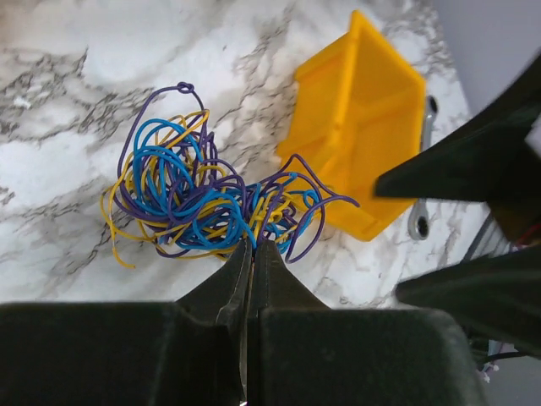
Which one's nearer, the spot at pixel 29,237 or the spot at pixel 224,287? The spot at pixel 224,287.
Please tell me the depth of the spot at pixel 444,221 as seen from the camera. 505mm.
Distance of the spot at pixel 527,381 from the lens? 611mm.
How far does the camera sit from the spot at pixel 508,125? 178mm.
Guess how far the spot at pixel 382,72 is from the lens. 355mm.
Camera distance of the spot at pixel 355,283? 365mm.
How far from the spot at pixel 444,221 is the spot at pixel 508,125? 360mm.
